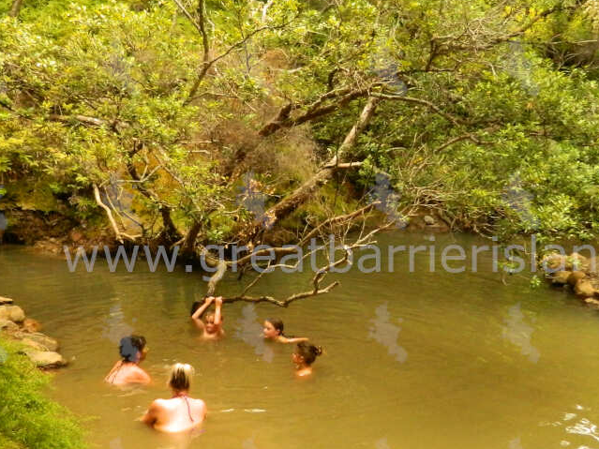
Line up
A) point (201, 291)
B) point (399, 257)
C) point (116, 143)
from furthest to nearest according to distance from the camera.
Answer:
point (399, 257), point (201, 291), point (116, 143)

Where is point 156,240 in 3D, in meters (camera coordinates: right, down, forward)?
(-2.52, 0.31, 12.74)

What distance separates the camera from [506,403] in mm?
6860

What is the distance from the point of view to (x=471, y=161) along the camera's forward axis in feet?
31.9

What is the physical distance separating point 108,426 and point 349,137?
5.84 metres

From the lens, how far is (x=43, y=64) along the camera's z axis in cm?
1032

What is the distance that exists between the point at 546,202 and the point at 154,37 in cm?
617

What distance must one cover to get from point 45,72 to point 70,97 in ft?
1.90

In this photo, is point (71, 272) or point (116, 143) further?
point (71, 272)

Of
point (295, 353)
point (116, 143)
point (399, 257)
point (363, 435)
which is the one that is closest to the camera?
point (363, 435)

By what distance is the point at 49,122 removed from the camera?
10581 millimetres

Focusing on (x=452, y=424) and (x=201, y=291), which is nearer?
(x=452, y=424)

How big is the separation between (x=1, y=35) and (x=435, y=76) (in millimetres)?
6378

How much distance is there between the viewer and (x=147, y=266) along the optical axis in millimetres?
12875

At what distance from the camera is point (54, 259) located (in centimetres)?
1335

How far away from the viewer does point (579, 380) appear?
744cm

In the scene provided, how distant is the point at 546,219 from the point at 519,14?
325 centimetres

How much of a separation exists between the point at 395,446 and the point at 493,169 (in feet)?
16.5

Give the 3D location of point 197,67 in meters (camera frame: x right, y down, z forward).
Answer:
(-1.48, -2.31, 10.68)

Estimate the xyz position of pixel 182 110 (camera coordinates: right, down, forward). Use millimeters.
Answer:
(-1523, -1509, 9555)

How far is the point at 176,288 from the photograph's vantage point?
11.5 m

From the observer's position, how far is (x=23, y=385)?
125 inches
